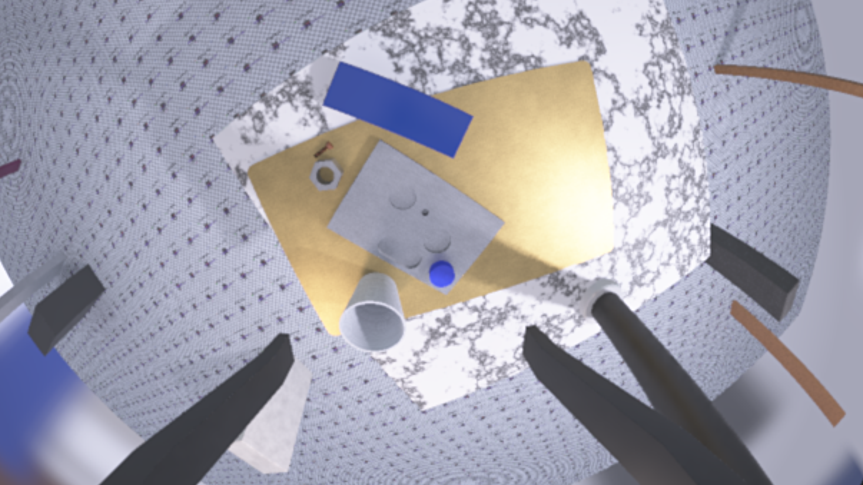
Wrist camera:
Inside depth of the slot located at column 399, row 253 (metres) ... 0.008
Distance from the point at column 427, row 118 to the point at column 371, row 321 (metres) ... 0.302
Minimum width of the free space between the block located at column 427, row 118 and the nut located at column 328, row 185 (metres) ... 0.063
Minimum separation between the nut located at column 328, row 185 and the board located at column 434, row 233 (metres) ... 0.016
